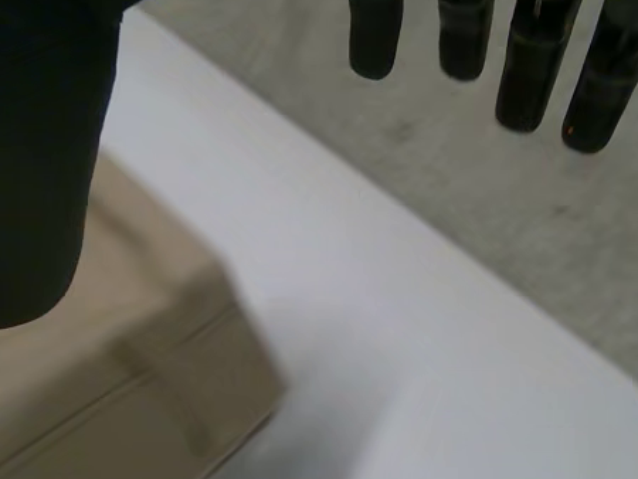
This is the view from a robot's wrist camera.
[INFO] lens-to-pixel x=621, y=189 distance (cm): 58.9
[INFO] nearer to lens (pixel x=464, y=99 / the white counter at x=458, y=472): white counter at x=458, y=472
